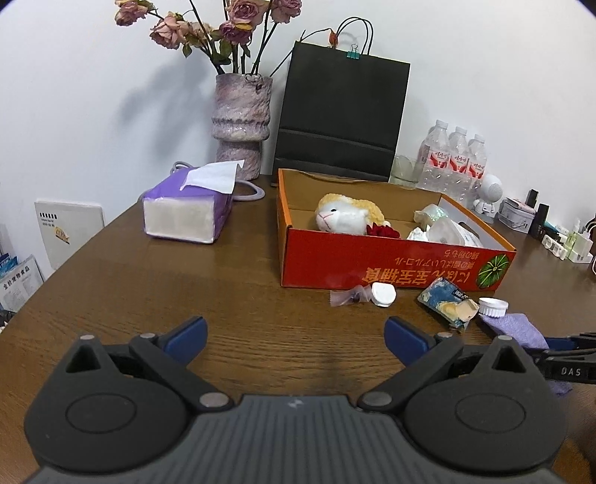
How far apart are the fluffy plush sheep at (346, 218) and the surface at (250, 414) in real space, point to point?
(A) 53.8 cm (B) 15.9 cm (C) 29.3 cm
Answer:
C
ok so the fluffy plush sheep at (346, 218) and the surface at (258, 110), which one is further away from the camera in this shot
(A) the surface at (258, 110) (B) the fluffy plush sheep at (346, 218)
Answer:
A
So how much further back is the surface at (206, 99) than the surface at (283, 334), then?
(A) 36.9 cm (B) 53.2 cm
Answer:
A
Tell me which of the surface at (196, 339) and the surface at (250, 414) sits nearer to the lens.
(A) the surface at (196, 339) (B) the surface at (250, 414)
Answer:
B
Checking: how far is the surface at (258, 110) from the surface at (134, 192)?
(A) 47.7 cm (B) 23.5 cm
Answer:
A
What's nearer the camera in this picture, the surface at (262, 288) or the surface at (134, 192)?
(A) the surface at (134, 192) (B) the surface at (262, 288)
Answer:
B
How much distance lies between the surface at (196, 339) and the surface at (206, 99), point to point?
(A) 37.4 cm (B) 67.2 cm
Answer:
B
